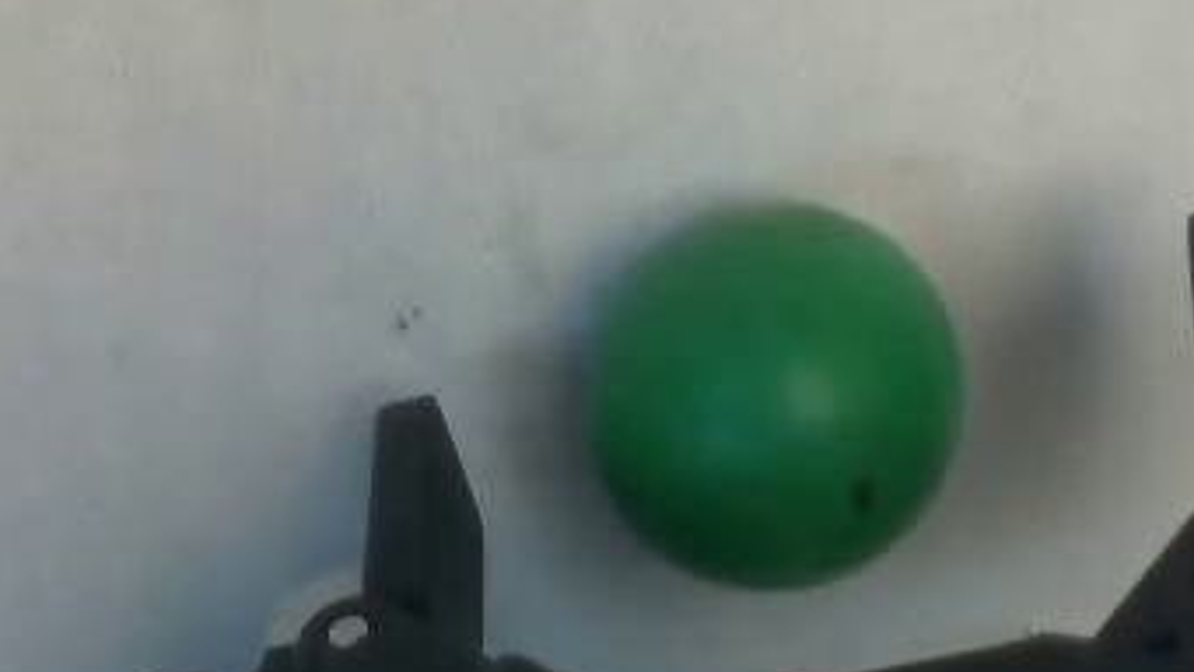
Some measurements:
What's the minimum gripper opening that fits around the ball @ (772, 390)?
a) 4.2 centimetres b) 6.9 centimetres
a) 4.2 centimetres
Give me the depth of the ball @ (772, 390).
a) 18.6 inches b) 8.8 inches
b) 8.8 inches
